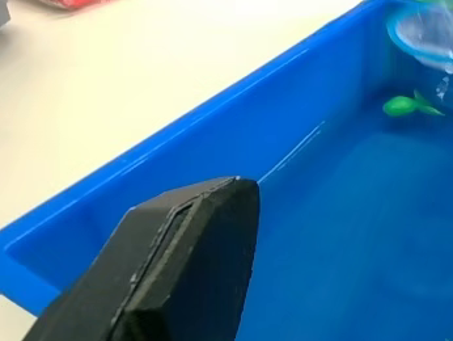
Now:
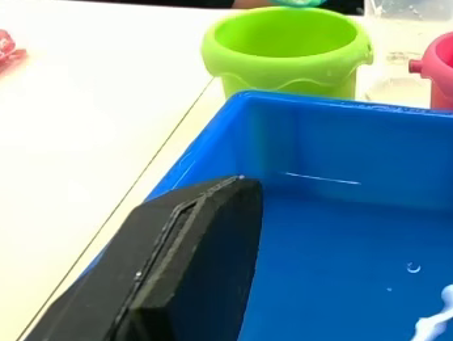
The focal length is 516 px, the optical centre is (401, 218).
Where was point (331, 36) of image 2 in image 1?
out of view
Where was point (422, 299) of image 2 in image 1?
out of view
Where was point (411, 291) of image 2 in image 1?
out of view
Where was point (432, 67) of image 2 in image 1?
out of view
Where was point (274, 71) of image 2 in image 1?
out of view
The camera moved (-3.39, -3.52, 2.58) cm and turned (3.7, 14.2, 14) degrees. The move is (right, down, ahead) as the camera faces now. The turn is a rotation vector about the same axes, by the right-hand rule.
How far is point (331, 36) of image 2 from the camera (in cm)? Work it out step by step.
Match in image 1: out of view, so can't triangulate
Estimated depth ≈ 39.8 cm
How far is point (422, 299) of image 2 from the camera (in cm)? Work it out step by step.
Match in image 1: out of view, so can't triangulate
Estimated depth ≈ 27.1 cm
